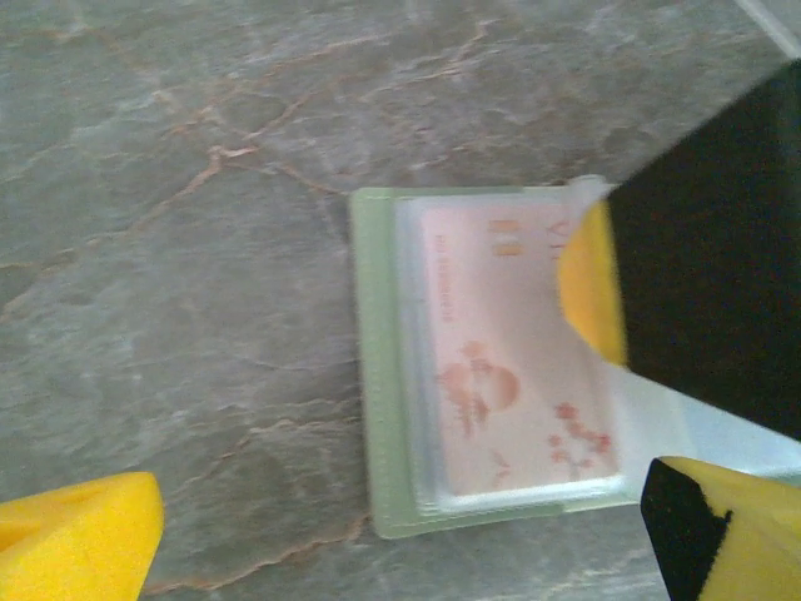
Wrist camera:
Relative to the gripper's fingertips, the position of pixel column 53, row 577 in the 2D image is lower.
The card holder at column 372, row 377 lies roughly 0.060 m from the fingertips.
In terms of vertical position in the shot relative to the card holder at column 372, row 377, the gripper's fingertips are further down.
